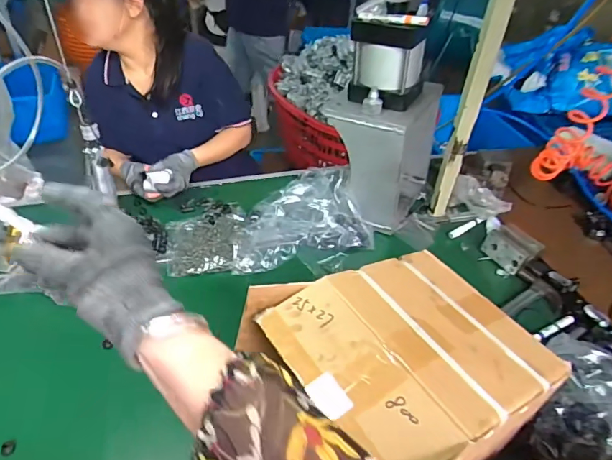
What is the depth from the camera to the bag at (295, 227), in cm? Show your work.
Edges: (235, 242), (374, 242)
True size across the line of sight ~ 33.8 cm
Size in pixels = 374 - 235 = 139 px
Focal length ~ 450 px
Depth = focal length * true size / size in pixels = 450 * 33.8 / 139 = 109.4 cm
